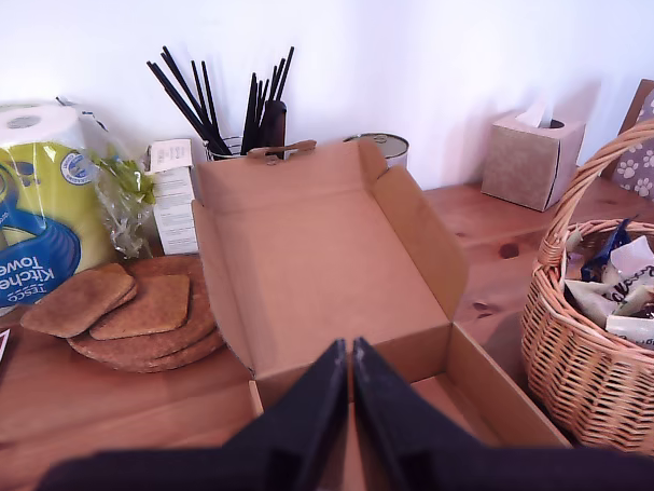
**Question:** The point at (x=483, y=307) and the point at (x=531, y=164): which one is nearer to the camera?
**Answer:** point at (x=483, y=307)

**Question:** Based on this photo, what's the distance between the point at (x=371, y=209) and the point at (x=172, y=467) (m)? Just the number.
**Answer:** 0.501

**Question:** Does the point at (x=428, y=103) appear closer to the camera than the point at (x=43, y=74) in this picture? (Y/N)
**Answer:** N

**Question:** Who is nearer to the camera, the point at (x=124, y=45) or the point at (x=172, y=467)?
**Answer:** point at (x=172, y=467)

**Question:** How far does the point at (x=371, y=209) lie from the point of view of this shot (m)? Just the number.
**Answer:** 0.548

